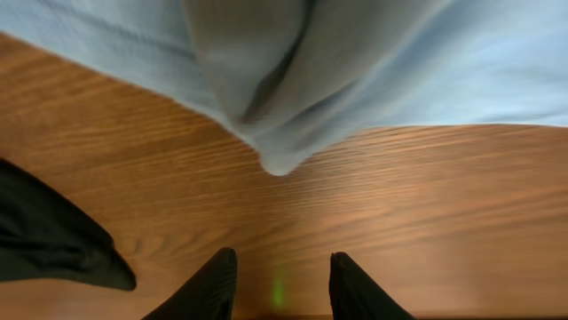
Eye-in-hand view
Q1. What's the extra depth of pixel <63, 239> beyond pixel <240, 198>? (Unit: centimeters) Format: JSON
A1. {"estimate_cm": 3.5}

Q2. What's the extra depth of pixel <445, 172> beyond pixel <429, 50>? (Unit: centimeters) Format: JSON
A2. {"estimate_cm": 4.6}

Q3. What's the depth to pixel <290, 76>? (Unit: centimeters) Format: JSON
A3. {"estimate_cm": 12.9}

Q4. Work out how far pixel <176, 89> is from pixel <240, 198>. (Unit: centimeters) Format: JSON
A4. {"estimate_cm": 8.6}

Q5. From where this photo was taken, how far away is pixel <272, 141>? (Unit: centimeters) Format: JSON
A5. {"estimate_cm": 16.0}

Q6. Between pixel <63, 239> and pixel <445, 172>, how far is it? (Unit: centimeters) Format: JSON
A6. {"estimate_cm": 28.8}

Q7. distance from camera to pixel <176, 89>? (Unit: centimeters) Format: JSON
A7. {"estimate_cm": 14.3}

